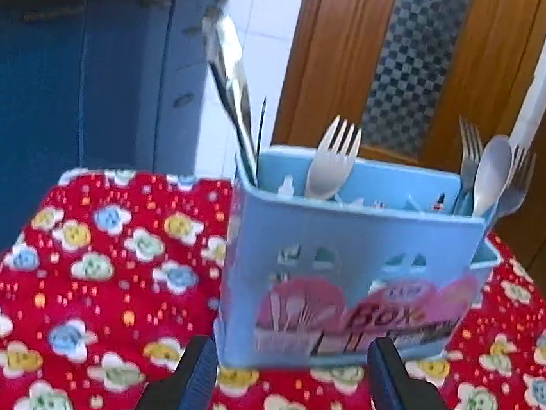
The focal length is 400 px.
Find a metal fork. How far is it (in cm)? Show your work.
Position in the image: (336, 152)
Opposite edges: (315, 153), (351, 169)
Span in pixels = √((351 − 315)² + (169 − 153)²) = 39 px
True span ≈ 2.5 cm
Depth = focal length × true span ÷ span in pixels = 400 × 2.5 ÷ 39 = 25.6 cm
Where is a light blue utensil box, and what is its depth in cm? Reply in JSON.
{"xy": [319, 280], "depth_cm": 21.6}
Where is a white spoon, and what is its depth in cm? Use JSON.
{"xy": [496, 161], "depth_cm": 26.6}
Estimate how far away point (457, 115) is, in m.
1.31
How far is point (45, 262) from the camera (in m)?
0.30
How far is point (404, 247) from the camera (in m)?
0.21
